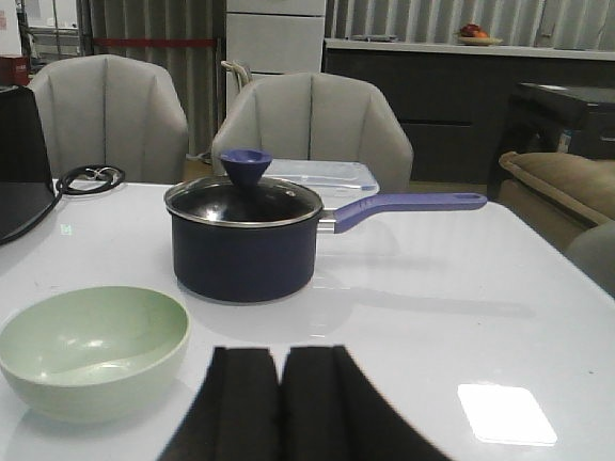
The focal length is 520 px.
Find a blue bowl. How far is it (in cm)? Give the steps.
Pixel: (246, 165)
Edges: (224, 167), (267, 167)
Apparent span = 267 - 224 = 43 px
Physical span ≈ 4.5 cm
Depth = focal length · physical span / apparent span = 520 · 4.5 / 43 = 54.4 cm
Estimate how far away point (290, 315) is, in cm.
52.3
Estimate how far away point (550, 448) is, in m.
0.370
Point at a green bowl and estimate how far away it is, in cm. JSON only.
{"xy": [89, 354], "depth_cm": 45.1}
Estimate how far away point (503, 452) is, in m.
0.365
